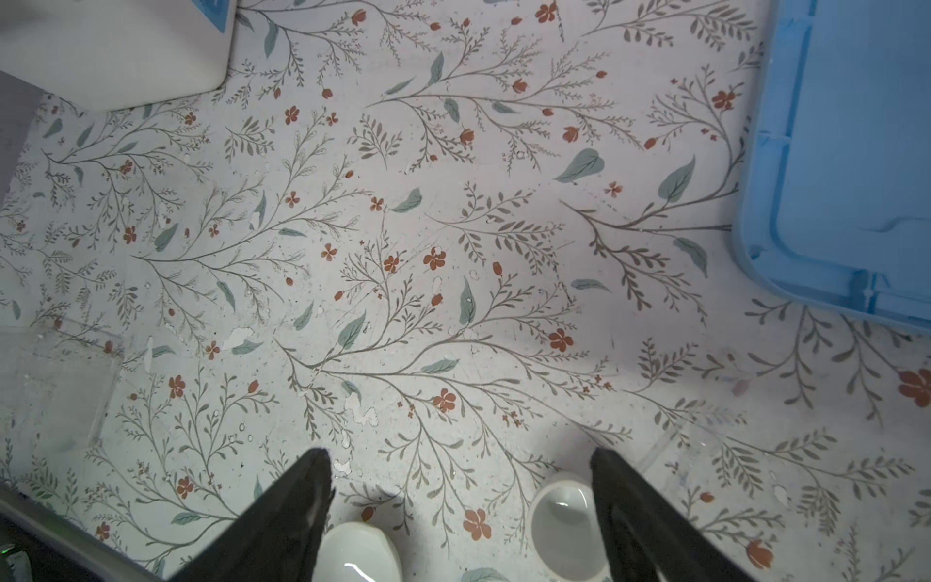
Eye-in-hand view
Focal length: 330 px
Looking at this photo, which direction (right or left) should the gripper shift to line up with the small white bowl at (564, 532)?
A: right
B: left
A
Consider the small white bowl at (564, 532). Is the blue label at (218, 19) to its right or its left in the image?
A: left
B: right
A
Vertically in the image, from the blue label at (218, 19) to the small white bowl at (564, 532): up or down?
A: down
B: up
A
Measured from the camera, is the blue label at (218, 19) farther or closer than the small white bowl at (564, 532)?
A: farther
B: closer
A
